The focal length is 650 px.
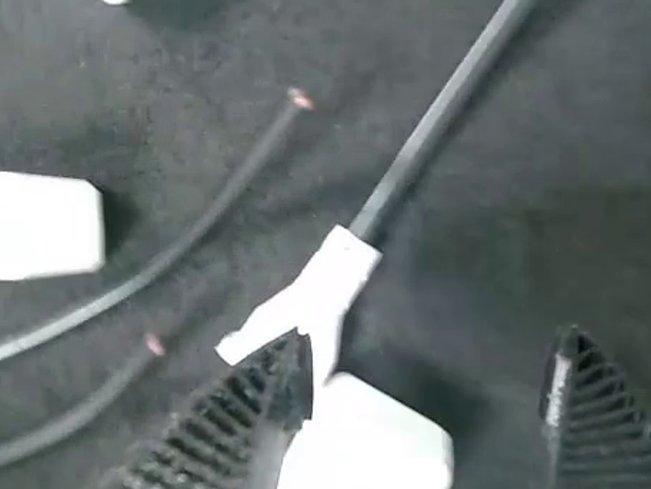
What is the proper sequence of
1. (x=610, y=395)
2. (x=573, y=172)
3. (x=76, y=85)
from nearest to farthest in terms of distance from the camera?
(x=610, y=395)
(x=573, y=172)
(x=76, y=85)

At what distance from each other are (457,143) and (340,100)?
2.7cm

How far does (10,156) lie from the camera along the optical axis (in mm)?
166

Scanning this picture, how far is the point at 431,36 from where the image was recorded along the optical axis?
13.7 cm

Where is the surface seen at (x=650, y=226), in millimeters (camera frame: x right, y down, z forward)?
(66, -4, 130)

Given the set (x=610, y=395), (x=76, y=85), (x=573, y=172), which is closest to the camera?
(x=610, y=395)

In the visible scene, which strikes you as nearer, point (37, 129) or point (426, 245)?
point (426, 245)

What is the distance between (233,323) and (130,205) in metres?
0.04

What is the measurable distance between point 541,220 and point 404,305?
0.04 metres

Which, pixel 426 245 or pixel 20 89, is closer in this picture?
pixel 426 245

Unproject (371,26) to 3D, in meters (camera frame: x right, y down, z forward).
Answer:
(0.010, -0.046, 0.140)

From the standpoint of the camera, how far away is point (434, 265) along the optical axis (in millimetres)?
142

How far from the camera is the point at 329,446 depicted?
0.14 m

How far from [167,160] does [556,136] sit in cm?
8.7

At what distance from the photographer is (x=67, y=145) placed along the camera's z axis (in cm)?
16.1

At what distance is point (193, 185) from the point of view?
15.4cm

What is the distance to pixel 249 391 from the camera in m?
0.11

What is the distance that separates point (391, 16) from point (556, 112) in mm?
40

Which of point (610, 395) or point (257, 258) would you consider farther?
point (257, 258)

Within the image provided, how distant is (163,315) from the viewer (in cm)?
15.9

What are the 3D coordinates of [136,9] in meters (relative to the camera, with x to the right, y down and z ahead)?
(-0.043, -0.053, 0.153)

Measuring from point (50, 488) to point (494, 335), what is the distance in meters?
0.12

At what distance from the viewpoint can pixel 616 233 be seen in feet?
0.43
